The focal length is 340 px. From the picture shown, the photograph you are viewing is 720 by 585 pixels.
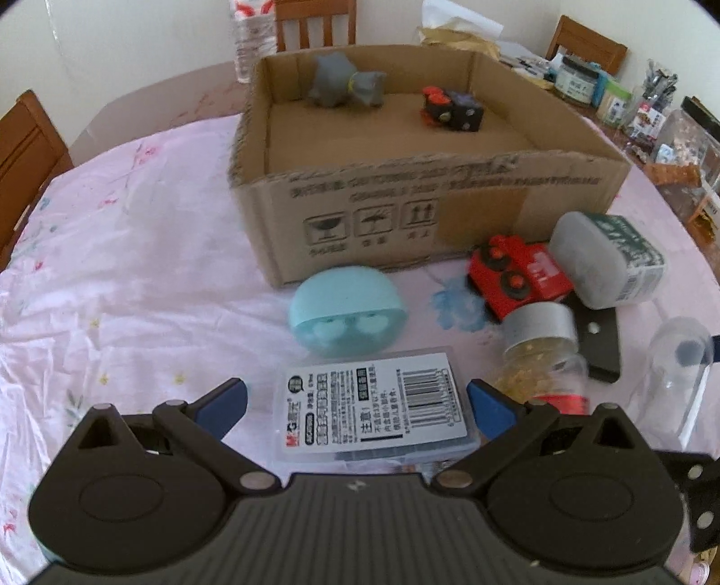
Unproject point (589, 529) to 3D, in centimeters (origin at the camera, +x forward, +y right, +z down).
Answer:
(3.7, 4.0, 3.9)

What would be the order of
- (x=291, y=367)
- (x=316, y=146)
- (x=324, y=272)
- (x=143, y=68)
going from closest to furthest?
(x=291, y=367)
(x=324, y=272)
(x=316, y=146)
(x=143, y=68)

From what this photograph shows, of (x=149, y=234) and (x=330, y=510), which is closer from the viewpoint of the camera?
(x=330, y=510)

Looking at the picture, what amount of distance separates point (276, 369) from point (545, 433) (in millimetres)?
130

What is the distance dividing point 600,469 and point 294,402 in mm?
122

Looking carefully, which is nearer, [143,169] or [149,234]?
[149,234]

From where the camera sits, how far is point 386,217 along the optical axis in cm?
16.3

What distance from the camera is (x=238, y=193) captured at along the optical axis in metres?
0.130

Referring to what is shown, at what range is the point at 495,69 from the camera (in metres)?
0.275

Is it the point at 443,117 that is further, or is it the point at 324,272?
the point at 443,117

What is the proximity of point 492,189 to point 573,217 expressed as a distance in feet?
0.215

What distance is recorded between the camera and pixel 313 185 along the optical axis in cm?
13.6

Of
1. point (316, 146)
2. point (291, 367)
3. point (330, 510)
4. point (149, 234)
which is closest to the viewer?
point (330, 510)

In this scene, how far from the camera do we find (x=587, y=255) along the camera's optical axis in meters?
0.165

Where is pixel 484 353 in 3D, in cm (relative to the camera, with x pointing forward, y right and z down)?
(17.3, 7.0, 2.8)

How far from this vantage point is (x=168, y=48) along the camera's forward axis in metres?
0.794

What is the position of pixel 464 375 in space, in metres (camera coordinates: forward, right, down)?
(0.166, 0.056, 0.038)

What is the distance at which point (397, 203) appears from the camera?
0.513ft

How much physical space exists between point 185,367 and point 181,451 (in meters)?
0.106

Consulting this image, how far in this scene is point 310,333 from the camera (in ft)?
0.533

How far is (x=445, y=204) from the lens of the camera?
16.3 cm

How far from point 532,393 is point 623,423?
54 mm

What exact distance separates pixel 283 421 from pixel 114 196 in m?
0.275
